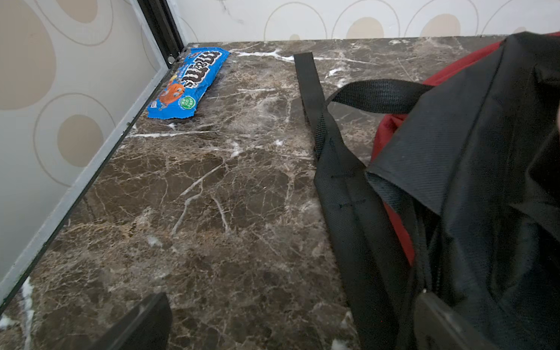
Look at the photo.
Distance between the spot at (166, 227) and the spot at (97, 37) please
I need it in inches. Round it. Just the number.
10
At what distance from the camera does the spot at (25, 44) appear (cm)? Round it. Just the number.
25
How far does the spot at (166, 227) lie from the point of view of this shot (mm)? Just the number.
212
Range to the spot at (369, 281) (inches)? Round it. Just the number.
6
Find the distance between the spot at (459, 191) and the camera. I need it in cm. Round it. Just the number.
13
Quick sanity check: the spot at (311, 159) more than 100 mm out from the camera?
yes
